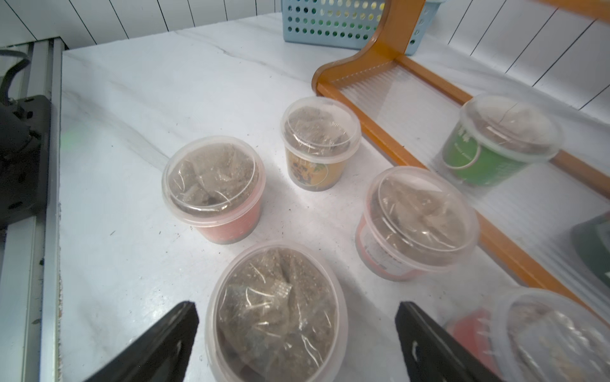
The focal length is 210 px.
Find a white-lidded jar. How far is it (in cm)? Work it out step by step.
Location: (418, 227)
Edges: (403, 280), (434, 174)
Size in pixels = sqrt((434 - 403)^2 + (280 - 174)^2) = 110 px
Actual size ≈ 8.6 cm
Distance = focal length * actual size / size in pixels = 210 * 8.6 / 110 = 16.4 cm
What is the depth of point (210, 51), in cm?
41.3
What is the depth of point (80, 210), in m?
0.215
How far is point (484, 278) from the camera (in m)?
0.194
